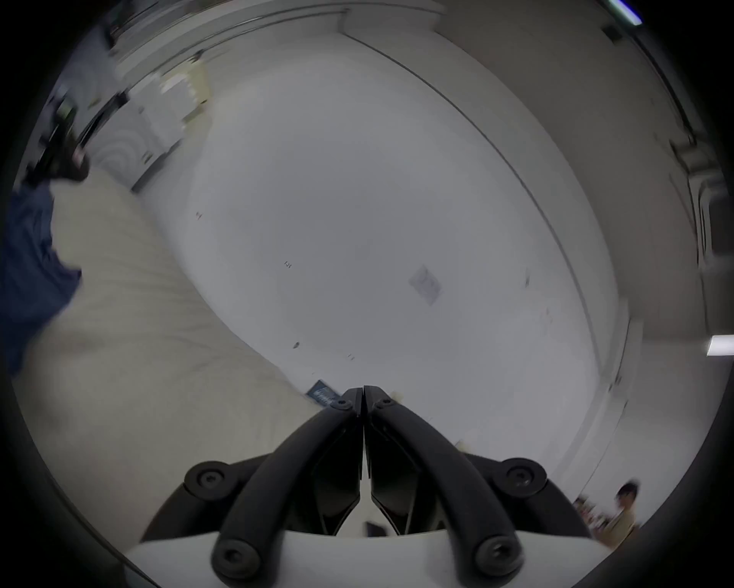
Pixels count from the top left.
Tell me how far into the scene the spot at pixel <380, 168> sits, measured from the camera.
128.2cm
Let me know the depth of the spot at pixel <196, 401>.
38.9cm
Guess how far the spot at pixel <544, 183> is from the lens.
161.0cm
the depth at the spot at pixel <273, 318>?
109.2cm
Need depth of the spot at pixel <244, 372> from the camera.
73.2cm
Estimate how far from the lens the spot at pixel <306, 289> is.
114.4cm
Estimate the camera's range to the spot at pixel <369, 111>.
128.3cm
